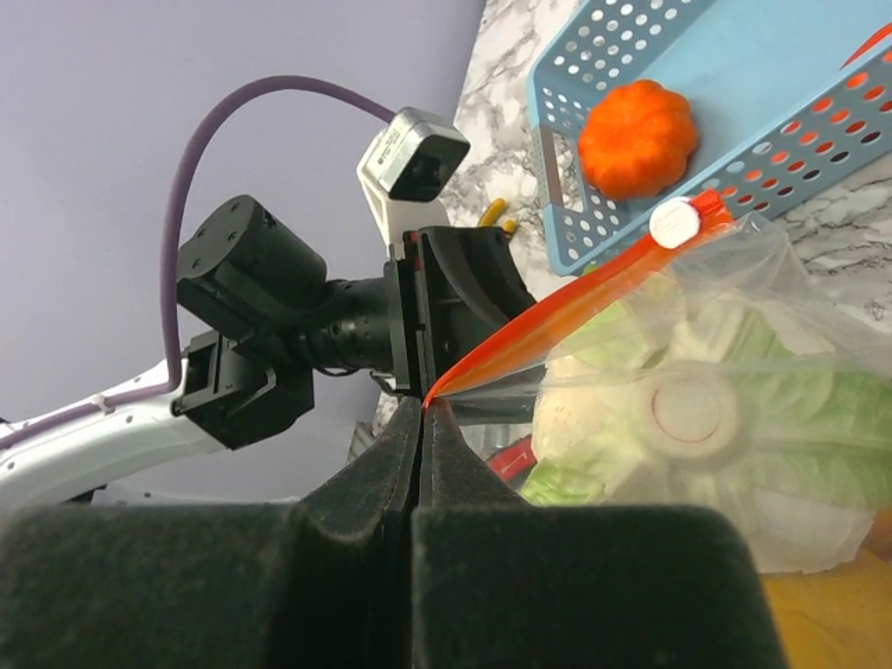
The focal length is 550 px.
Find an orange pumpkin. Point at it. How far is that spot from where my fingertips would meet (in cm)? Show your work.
Where the fingertips would meet: pixel (427, 410), depth ≈ 14.9 cm
Orange pumpkin: pixel (639, 133), depth ≈ 37.2 cm
Ahead = object depth − fingertip depth = 37.2 − 14.9 = 22.3 cm
Right of the fingertips ≈ 13.6 cm
Down from the fingertips ≈ -16.0 cm
Total distance = √(ahead² + right² + down²) = √(22.3² + 13.6² + (-16.0)²) = 30.6 cm
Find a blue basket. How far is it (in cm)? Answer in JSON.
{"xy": [785, 119], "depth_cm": 25.3}
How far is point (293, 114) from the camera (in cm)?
75.2
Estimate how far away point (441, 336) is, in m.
0.27
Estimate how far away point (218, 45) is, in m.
0.70
